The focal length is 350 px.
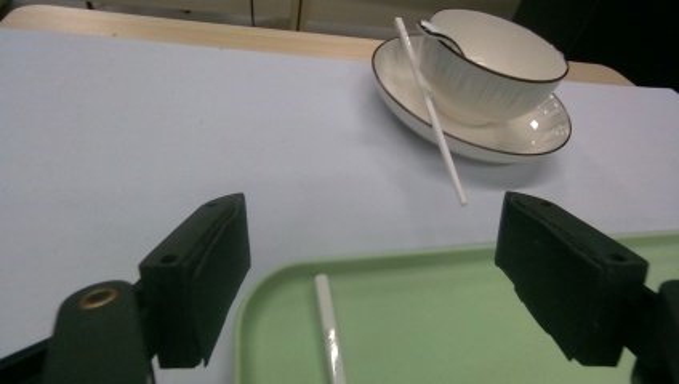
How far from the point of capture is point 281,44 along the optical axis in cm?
39.8

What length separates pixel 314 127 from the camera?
27.4 centimetres

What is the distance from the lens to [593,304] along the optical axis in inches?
2.42

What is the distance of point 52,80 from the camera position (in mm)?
250

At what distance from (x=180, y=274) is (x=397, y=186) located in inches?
7.84

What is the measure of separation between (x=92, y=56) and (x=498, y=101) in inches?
12.60

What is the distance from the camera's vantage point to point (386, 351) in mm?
166

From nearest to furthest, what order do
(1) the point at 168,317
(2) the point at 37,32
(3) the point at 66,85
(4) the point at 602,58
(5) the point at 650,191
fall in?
(1) the point at 168,317 < (3) the point at 66,85 < (2) the point at 37,32 < (5) the point at 650,191 < (4) the point at 602,58

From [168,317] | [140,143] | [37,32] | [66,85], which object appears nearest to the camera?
[168,317]

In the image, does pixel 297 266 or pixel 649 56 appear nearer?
pixel 297 266

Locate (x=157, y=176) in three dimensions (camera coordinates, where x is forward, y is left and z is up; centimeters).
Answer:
(21.2, 11.1, 0.9)

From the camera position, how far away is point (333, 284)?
18.4 cm

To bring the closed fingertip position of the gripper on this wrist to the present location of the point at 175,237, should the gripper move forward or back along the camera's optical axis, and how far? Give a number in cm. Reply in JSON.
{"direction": "back", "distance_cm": 4.0}

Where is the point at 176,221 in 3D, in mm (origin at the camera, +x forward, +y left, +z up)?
(195, 91, -17)

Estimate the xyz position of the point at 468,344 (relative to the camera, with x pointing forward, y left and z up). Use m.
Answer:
(0.176, -0.067, -0.079)

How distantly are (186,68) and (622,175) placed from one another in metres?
0.401

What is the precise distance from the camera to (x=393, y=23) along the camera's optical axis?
1.544 metres

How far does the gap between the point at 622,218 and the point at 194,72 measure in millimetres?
369

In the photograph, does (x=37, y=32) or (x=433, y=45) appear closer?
(x=433, y=45)

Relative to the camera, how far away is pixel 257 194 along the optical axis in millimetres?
219

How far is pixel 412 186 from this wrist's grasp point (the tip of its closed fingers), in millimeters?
145

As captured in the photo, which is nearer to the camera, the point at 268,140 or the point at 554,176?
the point at 268,140

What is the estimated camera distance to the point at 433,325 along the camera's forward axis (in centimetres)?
17.9

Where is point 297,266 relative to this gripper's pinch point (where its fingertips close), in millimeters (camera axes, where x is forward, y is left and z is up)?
(62, 31, -31)

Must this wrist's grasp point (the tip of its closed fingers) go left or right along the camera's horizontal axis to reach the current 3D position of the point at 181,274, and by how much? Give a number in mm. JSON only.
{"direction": "left", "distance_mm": 39}

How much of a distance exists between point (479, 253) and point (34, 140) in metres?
0.282

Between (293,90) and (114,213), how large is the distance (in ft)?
0.565
